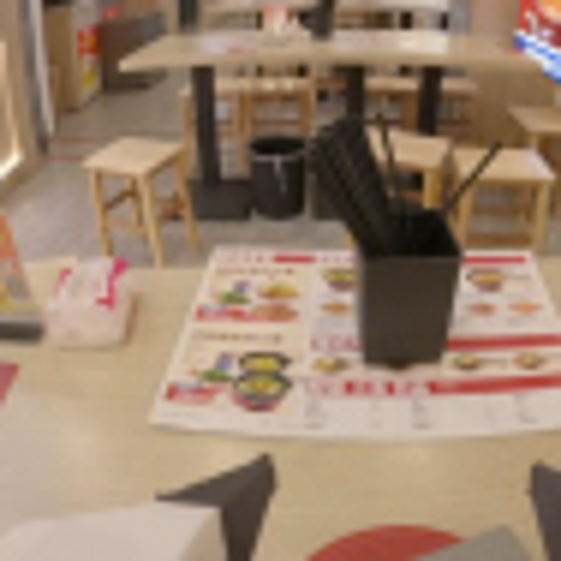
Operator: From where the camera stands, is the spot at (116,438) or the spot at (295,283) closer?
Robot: The spot at (116,438).
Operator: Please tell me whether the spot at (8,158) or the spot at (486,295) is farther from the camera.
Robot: The spot at (8,158).
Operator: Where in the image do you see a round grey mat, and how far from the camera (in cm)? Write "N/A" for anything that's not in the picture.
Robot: N/A
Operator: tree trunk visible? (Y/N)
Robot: N.
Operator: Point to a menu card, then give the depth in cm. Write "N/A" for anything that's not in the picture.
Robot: (331,361), 51 centimeters
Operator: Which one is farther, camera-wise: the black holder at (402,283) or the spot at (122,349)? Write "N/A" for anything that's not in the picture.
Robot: The spot at (122,349).
